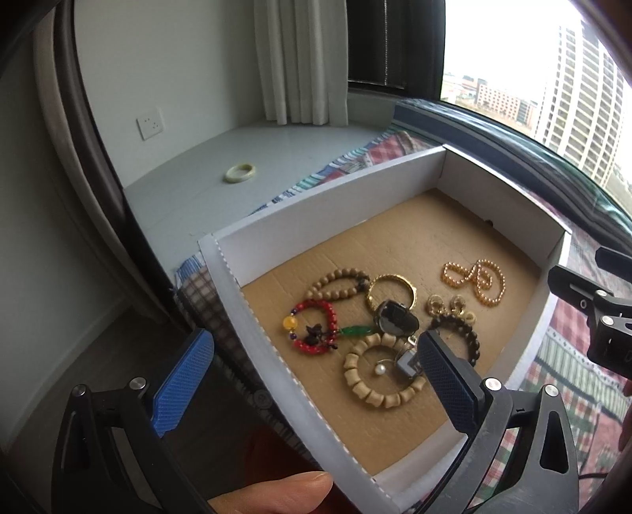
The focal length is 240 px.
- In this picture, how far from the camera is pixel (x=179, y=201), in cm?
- 50.8 cm
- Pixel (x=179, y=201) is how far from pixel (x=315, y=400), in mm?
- 516 mm
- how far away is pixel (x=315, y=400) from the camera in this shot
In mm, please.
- 223 mm
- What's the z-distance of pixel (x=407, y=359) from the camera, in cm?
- 22.8 cm
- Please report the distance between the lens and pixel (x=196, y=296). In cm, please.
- 31.0 cm
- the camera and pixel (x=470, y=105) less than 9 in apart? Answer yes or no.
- no
